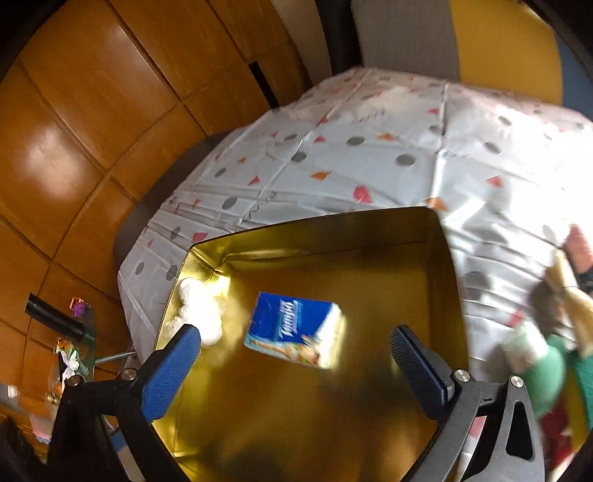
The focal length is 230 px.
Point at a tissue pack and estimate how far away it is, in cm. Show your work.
Location: (295, 330)
Endpoints: (285, 360), (300, 298)
Size in pixels = √((300 − 285)² + (360 − 298)²) = 64 px
True size ≈ 5.1 cm
Depth = focal length × true size / size in pixels = 230 × 5.1 / 64 = 18.3 cm
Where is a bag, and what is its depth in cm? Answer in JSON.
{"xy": [202, 312], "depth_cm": 21.8}
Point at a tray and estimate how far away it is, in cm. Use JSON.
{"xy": [371, 408], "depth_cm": 14.4}
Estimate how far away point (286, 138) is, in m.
0.420
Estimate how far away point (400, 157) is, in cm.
27.1
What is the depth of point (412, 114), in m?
0.310
